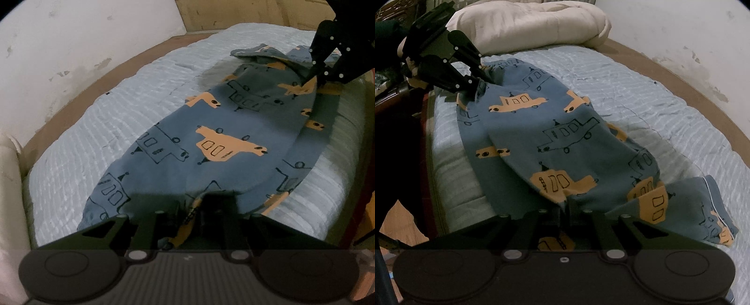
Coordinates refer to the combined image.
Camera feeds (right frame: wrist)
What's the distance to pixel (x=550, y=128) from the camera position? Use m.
0.235 m
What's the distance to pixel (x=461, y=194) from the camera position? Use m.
0.158 m
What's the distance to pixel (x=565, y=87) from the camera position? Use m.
0.295 m
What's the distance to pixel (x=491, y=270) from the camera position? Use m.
0.045 m
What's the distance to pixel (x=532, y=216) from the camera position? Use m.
0.090 m
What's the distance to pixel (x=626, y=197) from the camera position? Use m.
0.174 m
